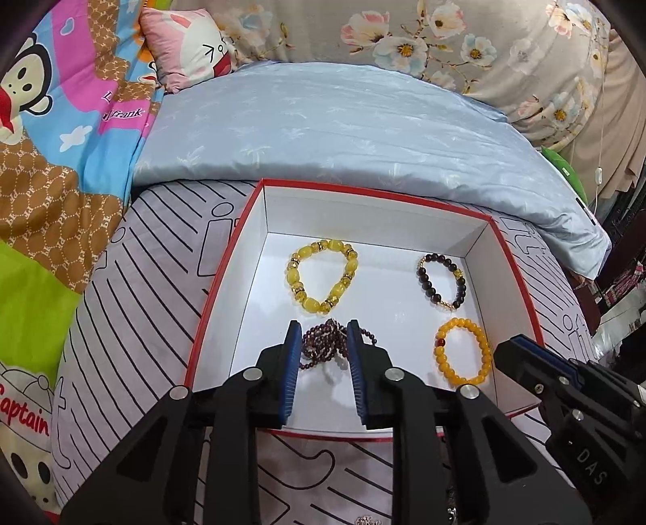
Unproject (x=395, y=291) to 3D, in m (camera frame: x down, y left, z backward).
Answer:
(0.026, -0.065, -0.217)

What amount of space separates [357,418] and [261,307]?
0.11m

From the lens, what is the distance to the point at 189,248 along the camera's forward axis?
22.4cm

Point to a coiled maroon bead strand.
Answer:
[323, 345]

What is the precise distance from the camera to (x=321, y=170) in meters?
0.28

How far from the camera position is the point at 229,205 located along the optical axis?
10.61 inches

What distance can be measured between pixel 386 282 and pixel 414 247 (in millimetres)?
56

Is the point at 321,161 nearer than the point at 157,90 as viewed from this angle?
Yes

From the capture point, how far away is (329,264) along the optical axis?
227 millimetres

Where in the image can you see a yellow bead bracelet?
(321, 281)

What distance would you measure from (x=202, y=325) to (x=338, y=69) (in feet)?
3.17

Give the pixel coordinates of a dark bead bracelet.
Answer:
(442, 281)

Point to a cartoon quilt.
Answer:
(53, 141)

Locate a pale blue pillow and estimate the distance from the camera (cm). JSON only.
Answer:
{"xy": [343, 133], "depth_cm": 34.4}

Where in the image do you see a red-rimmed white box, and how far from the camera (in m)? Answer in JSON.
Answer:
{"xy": [226, 283], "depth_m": 0.149}

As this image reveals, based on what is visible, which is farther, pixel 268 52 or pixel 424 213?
pixel 268 52

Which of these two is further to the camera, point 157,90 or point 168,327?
point 157,90

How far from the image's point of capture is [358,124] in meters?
0.38

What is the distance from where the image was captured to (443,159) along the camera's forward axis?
0.34 meters

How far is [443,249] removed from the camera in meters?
0.25

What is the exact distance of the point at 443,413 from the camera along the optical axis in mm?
63

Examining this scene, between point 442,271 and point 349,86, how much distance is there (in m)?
0.64

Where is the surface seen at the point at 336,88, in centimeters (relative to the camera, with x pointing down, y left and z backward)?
(-47.0, -3.6, -55.2)
